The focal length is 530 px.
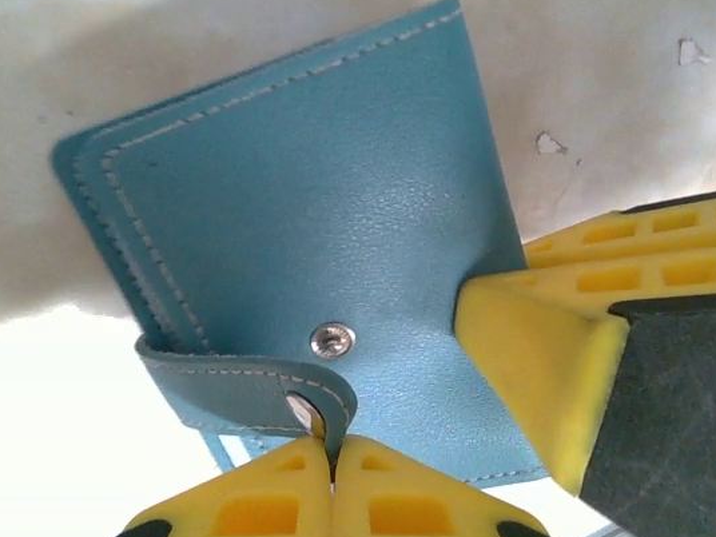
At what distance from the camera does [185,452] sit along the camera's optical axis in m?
0.131

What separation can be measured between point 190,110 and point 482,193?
5.7 cm

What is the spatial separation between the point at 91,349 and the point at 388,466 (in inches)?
2.73

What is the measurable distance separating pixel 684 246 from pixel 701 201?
2.1 centimetres

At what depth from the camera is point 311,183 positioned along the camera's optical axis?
0.097 metres

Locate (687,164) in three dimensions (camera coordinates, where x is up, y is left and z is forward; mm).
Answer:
(33, -106, 174)

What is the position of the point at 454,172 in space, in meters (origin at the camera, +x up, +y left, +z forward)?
(0.018, -0.018, 0.102)

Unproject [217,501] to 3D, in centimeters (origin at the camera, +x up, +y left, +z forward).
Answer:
(-3.1, 1.9, 6.9)

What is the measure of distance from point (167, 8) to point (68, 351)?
0.071m

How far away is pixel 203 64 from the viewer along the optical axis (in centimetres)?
9.7

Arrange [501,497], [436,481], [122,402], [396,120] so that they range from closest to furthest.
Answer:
1. [436,481]
2. [396,120]
3. [122,402]
4. [501,497]

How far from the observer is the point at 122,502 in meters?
0.129

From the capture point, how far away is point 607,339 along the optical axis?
79 mm

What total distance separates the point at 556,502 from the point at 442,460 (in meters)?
0.130

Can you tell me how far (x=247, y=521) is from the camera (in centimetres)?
7.2

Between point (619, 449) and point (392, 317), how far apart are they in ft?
0.154

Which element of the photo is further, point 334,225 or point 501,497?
point 501,497

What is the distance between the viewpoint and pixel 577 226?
0.124 meters

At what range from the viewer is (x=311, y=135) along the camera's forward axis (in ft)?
0.307

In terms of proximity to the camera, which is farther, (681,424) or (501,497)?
(501,497)

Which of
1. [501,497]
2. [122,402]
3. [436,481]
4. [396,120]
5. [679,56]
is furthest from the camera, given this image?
[501,497]

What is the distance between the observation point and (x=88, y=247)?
0.101m

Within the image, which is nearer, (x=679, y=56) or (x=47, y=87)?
(x=47, y=87)
